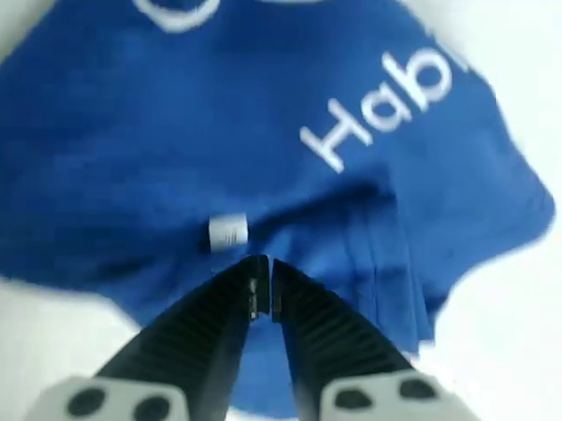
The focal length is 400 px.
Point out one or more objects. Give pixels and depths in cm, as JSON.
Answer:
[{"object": "small white tag", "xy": [229, 231], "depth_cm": 15.0}]

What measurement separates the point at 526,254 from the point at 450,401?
12.6 centimetres

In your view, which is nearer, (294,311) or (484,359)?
(294,311)

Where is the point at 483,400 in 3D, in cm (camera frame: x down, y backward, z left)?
(9.5, -19.8, -10.1)

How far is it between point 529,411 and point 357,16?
0.682ft

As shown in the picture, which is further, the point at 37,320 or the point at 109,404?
the point at 37,320

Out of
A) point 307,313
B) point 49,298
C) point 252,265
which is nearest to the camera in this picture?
point 307,313

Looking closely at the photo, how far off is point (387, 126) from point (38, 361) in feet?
0.584

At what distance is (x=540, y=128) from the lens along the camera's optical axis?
15.5 cm

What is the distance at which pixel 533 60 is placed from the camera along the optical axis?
5.80 inches

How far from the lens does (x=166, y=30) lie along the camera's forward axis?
0.129 meters

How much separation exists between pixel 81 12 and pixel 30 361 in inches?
5.80

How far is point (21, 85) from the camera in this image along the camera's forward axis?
131 mm

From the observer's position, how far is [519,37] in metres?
0.145

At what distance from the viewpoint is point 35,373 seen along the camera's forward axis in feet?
0.596

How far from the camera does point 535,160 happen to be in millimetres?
159

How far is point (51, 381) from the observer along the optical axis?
0.601 ft

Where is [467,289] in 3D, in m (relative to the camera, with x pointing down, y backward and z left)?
(0.035, -0.177, -0.083)
